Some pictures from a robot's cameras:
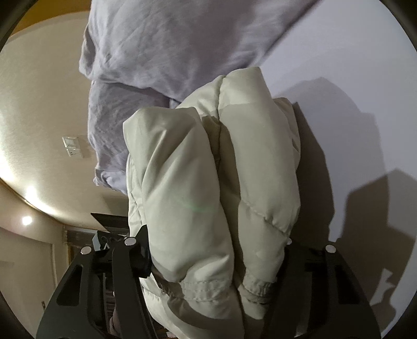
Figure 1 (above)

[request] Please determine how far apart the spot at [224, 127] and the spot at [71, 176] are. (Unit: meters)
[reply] 1.057 m
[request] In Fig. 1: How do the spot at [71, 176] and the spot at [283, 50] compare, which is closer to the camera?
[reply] the spot at [283, 50]
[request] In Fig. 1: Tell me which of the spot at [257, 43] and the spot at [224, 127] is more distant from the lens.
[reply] the spot at [257, 43]
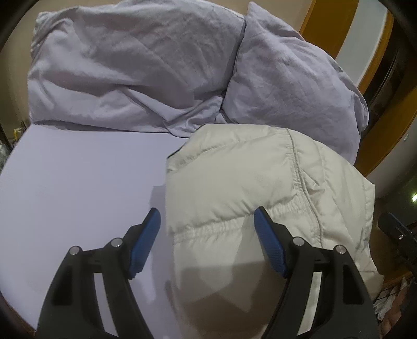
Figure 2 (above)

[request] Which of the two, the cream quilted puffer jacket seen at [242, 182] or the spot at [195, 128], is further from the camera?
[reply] the spot at [195, 128]
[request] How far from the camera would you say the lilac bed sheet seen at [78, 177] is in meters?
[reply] 0.218 m
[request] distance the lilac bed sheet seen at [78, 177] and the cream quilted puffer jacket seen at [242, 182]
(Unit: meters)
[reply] 0.276 m
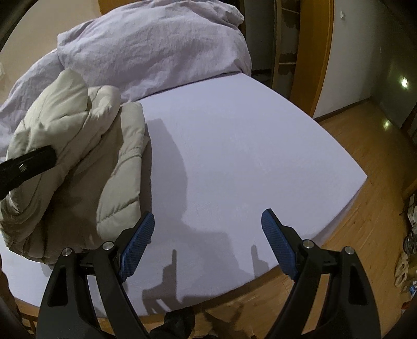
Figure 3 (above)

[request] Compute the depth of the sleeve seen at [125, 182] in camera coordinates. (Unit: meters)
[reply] 0.163 m
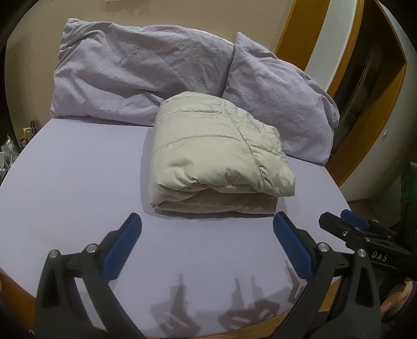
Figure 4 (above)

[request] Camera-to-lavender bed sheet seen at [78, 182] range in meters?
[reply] 0.254 m
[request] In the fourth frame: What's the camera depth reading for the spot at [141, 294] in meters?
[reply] 0.163 m
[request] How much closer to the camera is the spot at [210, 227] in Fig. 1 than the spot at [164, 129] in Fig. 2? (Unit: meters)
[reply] 0.291 m
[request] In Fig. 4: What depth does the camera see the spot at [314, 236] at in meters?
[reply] 0.316 m
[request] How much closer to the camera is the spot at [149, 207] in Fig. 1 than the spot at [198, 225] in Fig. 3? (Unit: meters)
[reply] 0.107 m
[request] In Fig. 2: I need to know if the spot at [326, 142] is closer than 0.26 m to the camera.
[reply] nope
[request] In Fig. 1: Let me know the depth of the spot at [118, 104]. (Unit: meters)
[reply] 0.350 m
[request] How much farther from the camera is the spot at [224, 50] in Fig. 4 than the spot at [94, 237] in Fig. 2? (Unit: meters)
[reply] 0.234 m
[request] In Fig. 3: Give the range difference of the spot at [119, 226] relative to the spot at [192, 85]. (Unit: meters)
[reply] -0.275 m
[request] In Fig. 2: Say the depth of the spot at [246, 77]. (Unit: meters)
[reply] 0.314 m
